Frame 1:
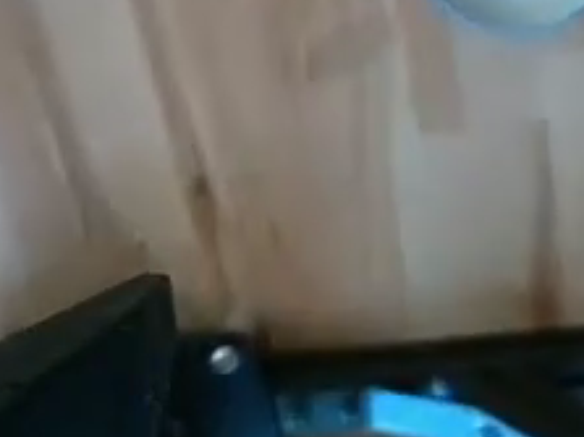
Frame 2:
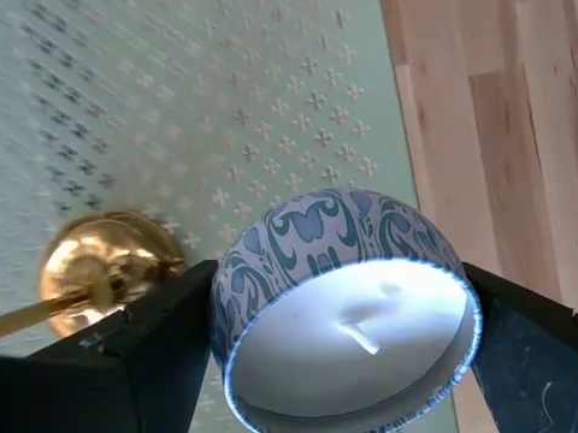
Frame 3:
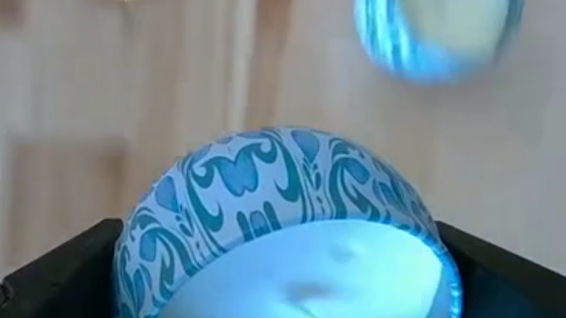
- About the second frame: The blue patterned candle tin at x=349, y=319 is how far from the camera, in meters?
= 0.090
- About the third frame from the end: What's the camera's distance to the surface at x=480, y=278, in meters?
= 0.310
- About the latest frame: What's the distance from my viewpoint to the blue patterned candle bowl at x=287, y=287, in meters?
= 0.090
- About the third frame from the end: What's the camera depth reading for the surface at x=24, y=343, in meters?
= 0.089
